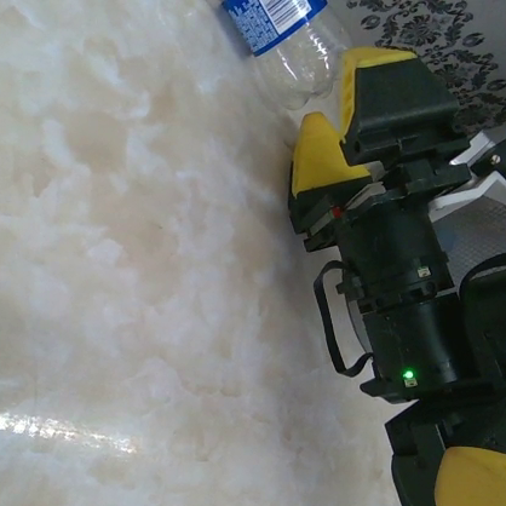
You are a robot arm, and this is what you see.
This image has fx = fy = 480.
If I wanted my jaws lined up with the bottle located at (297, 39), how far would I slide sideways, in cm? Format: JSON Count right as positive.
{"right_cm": 6.1}

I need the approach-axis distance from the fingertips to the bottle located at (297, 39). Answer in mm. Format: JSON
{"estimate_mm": 275}

